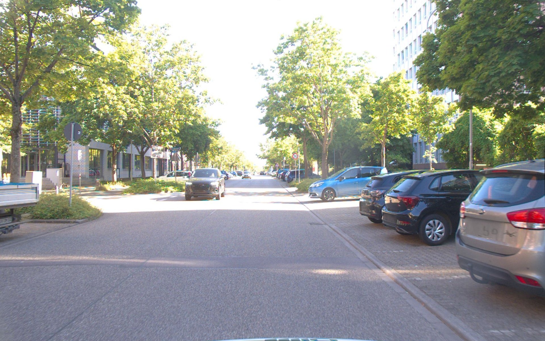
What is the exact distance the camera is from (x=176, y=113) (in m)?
36.3

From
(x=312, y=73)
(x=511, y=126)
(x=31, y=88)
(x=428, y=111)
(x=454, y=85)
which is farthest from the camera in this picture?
(x=511, y=126)

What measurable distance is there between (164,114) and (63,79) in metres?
15.8

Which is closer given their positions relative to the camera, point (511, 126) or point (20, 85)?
point (20, 85)

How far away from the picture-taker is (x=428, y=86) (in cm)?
1440

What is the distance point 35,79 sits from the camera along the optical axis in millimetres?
19385

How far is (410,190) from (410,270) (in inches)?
109

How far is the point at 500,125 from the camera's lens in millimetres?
32613

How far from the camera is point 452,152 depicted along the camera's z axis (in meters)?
42.0

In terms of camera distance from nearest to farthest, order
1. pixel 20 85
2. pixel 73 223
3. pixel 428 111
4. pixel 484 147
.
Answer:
pixel 73 223, pixel 20 85, pixel 428 111, pixel 484 147

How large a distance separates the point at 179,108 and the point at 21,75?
16.9m

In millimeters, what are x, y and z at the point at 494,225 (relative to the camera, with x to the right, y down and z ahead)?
(2450, 622, 5168)

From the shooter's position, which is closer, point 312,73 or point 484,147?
point 312,73

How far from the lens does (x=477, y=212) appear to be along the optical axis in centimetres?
548

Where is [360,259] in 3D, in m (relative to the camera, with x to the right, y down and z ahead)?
(1.51, 1.58, 8.26)

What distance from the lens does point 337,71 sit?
3367cm

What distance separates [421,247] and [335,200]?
14613 millimetres

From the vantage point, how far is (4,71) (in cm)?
1923

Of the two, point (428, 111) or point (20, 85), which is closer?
point (20, 85)

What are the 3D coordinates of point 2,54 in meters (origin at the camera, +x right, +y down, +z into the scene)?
(-10.67, -4.18, 17.83)

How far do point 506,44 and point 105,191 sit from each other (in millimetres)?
31438

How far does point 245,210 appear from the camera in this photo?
18169 millimetres

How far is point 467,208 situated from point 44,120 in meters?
35.5
